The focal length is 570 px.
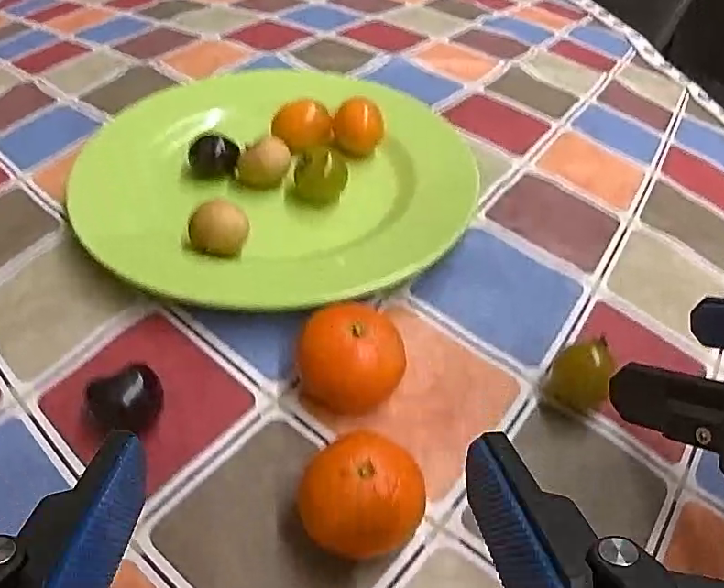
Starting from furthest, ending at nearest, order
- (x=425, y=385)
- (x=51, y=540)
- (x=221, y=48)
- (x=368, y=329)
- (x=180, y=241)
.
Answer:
(x=221, y=48)
(x=180, y=241)
(x=425, y=385)
(x=368, y=329)
(x=51, y=540)

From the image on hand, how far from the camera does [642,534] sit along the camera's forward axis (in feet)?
0.587

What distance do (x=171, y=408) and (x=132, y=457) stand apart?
0.101m

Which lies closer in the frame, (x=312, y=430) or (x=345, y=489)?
(x=345, y=489)

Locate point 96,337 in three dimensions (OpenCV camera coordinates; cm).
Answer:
(-11.2, 1.9, 22.1)

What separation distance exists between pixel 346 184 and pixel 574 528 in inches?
9.50

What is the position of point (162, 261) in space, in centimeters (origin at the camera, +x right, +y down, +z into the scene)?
(-8.6, -1.4, 23.4)

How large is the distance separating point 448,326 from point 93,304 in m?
0.158

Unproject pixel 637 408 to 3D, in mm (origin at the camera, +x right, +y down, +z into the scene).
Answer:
(82, 33, 150)

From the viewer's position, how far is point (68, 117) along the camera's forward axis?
353mm

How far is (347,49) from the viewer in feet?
1.474

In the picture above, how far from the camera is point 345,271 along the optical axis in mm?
238

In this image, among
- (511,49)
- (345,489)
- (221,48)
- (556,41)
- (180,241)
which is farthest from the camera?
(556,41)

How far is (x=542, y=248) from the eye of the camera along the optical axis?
284 millimetres

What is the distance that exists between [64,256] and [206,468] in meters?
0.141

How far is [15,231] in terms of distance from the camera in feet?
0.868

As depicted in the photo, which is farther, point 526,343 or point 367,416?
point 526,343

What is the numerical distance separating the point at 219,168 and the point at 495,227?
149 millimetres

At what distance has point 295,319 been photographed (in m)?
0.238

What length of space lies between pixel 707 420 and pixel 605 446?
88 mm

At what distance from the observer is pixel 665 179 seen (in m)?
0.353

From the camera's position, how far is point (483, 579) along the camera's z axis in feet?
0.547
